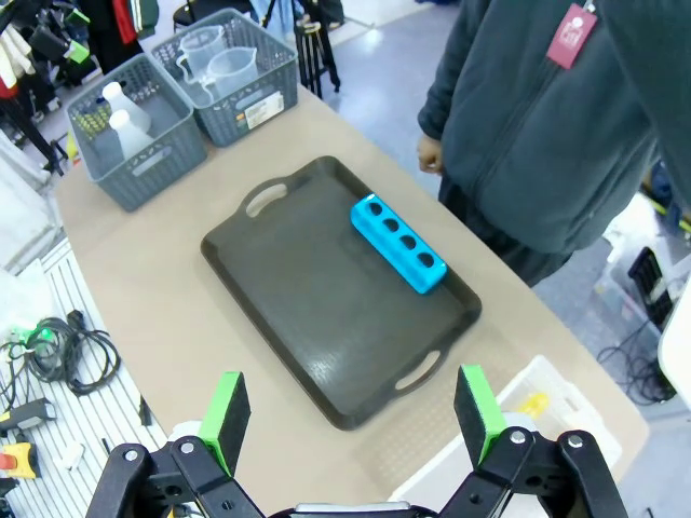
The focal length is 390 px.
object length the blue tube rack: 174 millimetres
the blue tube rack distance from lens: 577 millimetres
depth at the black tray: 589 millimetres
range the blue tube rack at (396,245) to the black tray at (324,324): 160 millimetres
